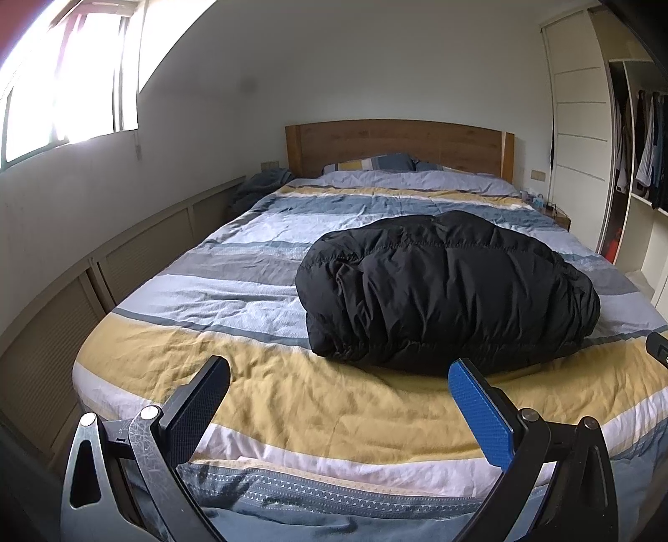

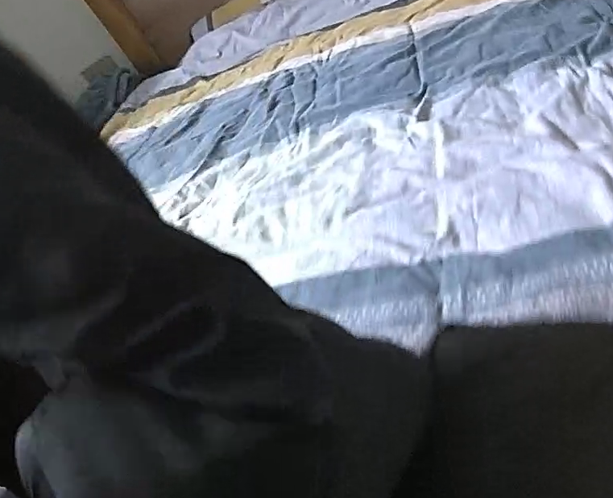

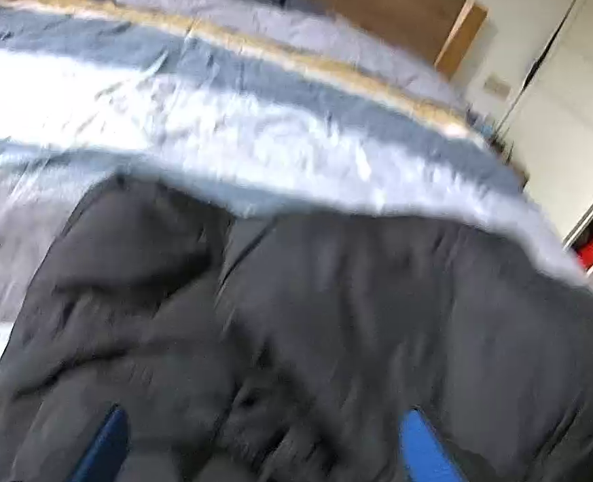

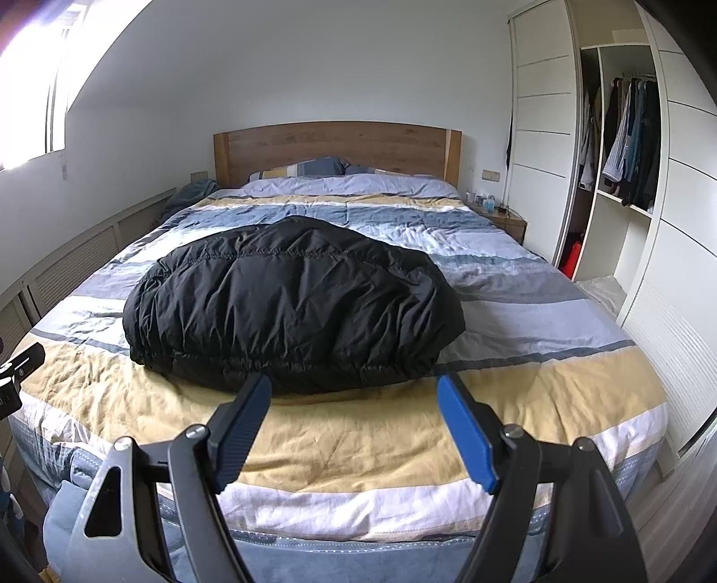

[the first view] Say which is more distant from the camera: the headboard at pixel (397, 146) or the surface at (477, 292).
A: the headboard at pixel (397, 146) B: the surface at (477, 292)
A
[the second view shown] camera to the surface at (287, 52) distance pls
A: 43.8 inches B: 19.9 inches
A
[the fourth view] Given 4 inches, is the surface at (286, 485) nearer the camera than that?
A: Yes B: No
B
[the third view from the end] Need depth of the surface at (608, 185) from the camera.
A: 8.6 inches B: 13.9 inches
B
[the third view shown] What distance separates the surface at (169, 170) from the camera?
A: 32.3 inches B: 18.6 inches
B
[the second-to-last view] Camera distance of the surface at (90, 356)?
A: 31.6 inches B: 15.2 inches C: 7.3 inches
C
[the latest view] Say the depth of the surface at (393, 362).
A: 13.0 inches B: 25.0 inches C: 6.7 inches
A
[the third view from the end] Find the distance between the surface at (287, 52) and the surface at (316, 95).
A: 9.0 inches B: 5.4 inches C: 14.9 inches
C
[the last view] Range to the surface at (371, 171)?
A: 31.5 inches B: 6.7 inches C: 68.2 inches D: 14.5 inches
C
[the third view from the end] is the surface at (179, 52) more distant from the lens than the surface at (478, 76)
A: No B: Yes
B
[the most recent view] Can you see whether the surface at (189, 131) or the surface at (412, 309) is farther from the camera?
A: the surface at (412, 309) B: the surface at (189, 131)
B
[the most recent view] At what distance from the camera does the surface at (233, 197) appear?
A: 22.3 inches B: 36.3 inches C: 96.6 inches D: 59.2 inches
D
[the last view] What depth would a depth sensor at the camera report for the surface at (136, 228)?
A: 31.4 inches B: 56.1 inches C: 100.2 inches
B
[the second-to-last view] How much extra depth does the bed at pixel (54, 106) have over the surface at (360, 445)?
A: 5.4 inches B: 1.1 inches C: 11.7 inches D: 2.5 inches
C
